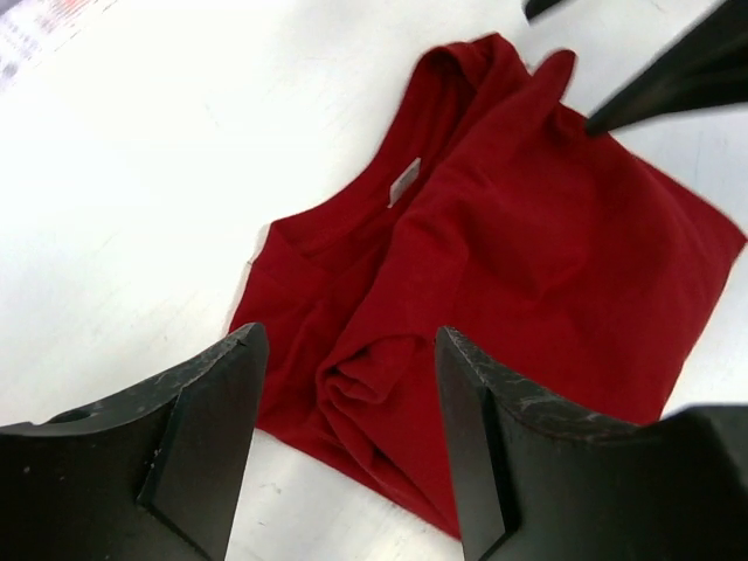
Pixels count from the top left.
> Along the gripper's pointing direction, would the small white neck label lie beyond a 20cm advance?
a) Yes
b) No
b
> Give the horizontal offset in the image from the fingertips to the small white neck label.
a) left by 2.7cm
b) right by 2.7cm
b
